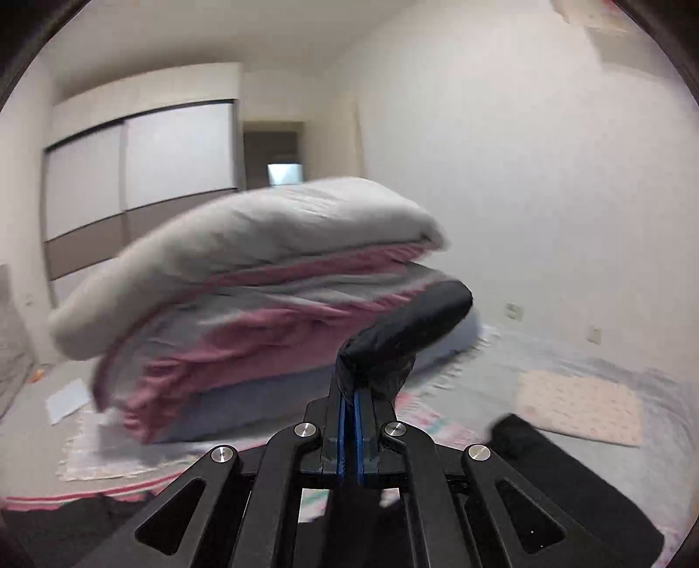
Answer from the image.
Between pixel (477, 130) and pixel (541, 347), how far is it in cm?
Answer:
Roughly 126.2 centimetres.
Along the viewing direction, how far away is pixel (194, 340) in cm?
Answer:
About 36.6 centimetres.
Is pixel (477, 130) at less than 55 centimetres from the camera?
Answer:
No.
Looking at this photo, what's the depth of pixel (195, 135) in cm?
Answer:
Its depth is about 147.9 centimetres.
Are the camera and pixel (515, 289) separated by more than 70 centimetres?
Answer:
Yes.
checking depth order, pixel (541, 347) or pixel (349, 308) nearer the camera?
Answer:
Pixel (349, 308) is closest.
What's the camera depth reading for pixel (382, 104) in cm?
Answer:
I'd estimate 168.9 centimetres.
